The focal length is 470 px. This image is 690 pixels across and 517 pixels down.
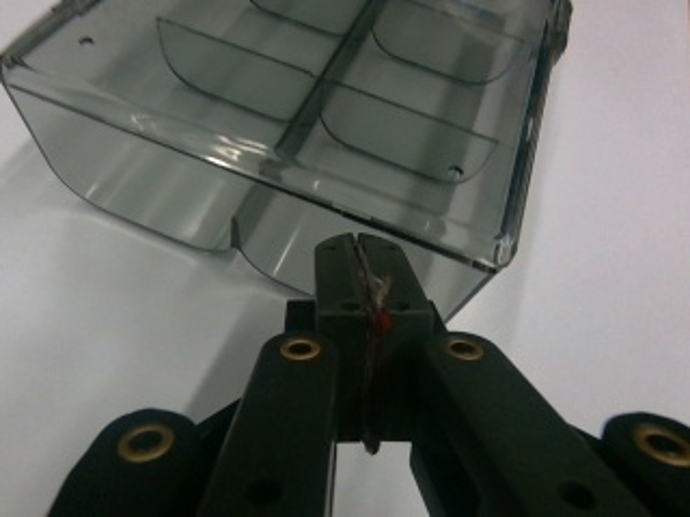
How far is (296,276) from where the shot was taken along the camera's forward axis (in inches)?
5.17

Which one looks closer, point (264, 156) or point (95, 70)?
point (264, 156)

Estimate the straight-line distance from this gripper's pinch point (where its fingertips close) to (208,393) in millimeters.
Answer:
46

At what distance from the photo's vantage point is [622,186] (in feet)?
0.61

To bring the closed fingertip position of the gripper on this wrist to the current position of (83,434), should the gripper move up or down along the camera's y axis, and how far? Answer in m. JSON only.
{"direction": "down", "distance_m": 0.035}

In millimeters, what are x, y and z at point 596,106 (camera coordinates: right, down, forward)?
(108, -66, 209)

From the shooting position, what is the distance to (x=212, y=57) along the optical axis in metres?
0.18

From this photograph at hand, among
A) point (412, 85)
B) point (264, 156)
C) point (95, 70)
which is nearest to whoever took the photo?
point (264, 156)

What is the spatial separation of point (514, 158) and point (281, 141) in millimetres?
79

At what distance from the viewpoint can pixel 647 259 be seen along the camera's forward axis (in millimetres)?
169

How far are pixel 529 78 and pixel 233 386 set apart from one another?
0.12 m

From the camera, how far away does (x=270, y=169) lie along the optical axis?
0.331 ft

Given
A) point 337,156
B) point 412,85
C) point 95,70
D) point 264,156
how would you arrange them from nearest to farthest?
1. point 264,156
2. point 95,70
3. point 337,156
4. point 412,85

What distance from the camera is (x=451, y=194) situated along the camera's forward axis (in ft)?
0.53

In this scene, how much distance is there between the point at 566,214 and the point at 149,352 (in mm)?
147

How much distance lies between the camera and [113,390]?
0.12 meters

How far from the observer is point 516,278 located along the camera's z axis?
15.5 centimetres

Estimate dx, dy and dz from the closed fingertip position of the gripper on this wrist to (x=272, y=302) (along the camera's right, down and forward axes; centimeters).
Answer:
(-2.2, 0.5, 2.1)

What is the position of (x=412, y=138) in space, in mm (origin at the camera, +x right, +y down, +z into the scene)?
(25, -44, 176)

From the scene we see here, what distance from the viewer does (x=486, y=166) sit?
0.16m

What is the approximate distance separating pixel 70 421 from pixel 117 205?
0.06m

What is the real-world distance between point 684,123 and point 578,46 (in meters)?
0.06

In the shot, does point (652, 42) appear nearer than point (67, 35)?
No

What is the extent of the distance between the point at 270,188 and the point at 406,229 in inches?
1.19

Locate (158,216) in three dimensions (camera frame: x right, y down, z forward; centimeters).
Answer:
(-5.3, -1.2, 13.0)

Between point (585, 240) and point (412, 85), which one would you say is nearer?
point (585, 240)

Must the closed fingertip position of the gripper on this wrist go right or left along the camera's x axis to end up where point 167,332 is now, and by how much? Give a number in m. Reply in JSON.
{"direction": "left", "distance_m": 0.050}
